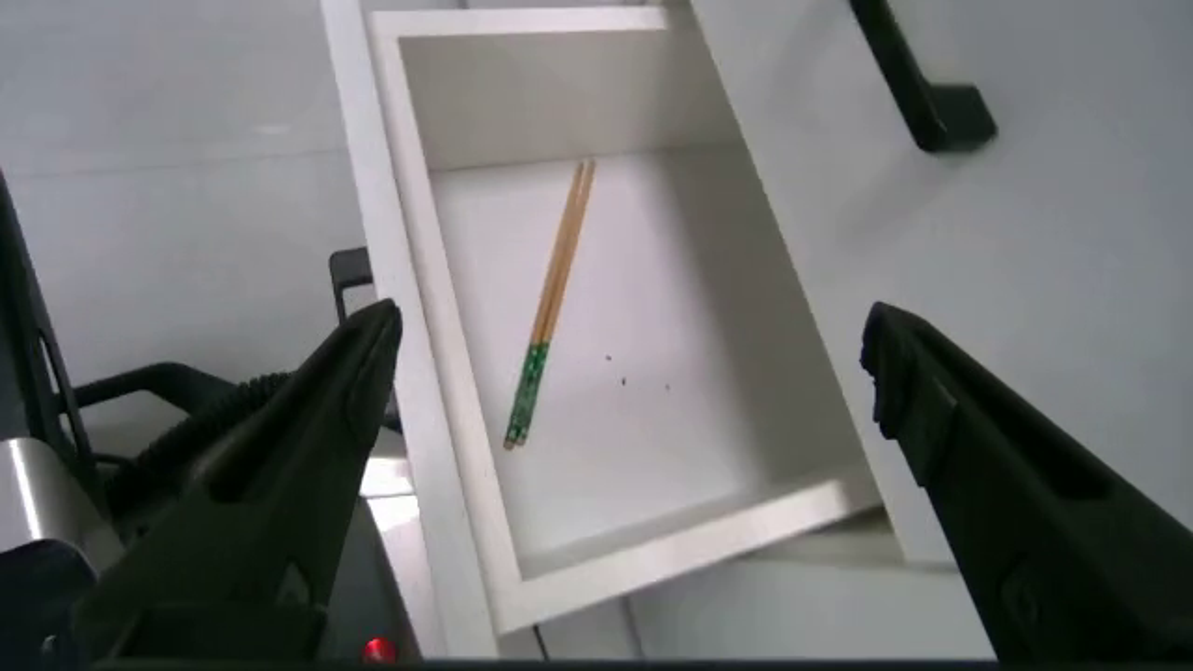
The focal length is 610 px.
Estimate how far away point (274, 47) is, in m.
0.84
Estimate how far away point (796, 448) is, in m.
0.42
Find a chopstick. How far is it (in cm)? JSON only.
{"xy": [582, 179], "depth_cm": 46.1}
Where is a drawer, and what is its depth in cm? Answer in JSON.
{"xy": [690, 459], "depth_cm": 41.6}
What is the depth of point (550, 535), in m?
0.40
